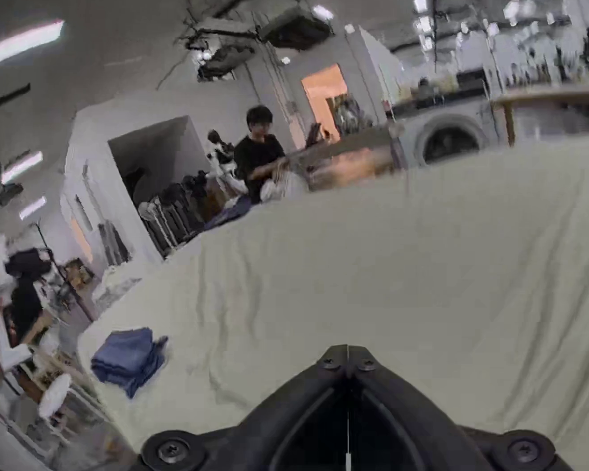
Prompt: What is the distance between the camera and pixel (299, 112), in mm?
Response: 6603 millimetres

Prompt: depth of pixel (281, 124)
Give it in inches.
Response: 249.5 inches

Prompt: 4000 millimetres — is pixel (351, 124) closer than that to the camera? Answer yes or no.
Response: Yes

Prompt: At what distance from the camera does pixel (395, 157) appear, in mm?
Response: 1672 millimetres

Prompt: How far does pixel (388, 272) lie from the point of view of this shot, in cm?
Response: 42.5 centimetres

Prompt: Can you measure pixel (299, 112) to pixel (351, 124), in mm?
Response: 5577 millimetres

